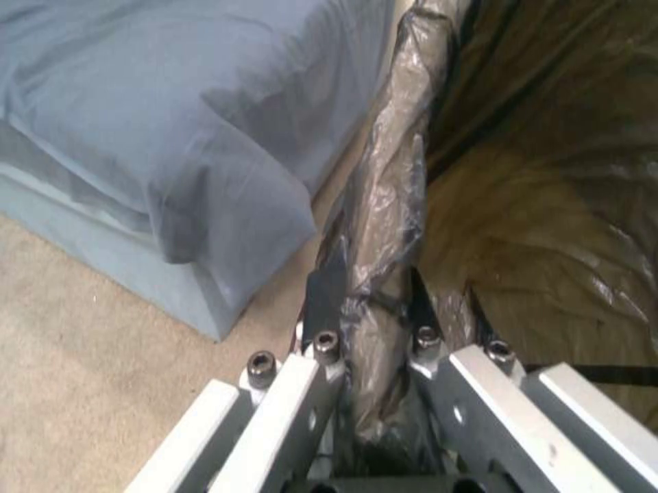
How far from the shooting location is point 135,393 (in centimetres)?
49.4

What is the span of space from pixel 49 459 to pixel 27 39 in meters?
0.438

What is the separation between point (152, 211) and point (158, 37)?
23.7cm

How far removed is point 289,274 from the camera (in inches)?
23.60

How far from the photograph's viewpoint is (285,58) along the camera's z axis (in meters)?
0.442

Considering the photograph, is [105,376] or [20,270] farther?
[20,270]

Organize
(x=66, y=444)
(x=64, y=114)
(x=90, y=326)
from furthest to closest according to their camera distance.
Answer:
(x=90, y=326)
(x=66, y=444)
(x=64, y=114)

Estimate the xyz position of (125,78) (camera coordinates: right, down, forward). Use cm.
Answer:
(-23.4, -14.8, 38.4)

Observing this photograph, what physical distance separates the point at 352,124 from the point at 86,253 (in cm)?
51.2

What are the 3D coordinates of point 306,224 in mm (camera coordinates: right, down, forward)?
(-28, -23, 405)

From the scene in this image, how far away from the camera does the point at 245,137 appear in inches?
14.54

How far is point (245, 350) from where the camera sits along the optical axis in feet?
1.719

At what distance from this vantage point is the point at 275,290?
58.2cm

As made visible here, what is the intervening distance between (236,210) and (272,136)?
0.339 ft

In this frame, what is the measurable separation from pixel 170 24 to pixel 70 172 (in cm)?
21.9

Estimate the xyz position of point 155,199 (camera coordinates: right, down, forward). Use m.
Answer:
(-0.167, -0.036, 0.322)

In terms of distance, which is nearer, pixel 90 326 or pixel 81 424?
pixel 81 424

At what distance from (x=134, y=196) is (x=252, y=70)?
171mm

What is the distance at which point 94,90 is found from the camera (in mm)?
373

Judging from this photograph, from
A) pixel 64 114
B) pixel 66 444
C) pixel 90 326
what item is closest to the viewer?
pixel 64 114

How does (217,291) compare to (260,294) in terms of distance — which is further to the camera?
(260,294)

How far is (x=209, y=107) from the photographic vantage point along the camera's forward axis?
346 millimetres

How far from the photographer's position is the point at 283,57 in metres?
0.439
